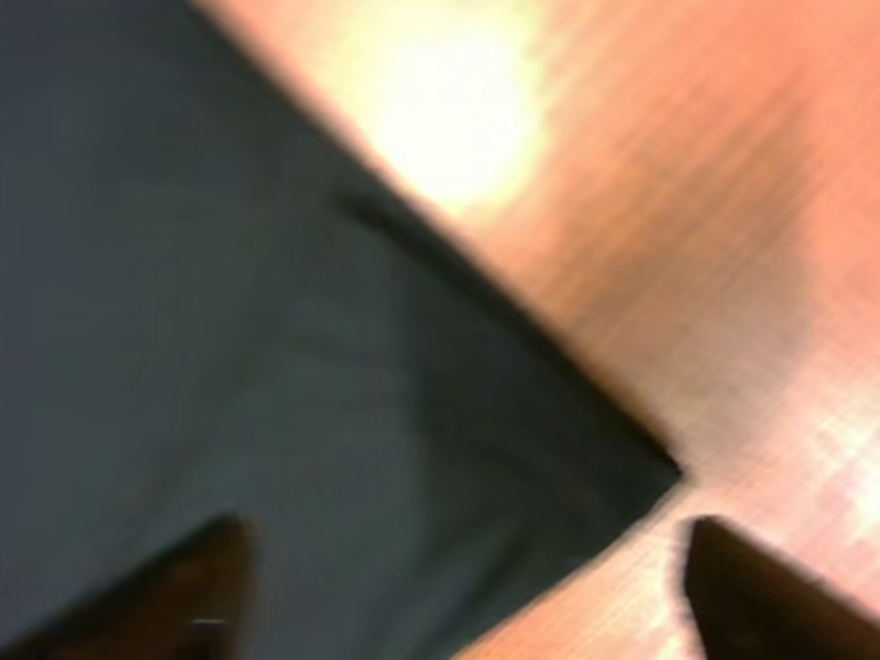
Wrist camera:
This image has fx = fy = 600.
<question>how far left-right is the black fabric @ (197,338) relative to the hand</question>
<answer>Estimate: 9.1 cm left.</answer>
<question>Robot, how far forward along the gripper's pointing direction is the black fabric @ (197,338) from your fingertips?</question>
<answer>Roughly 10.8 cm.</answer>
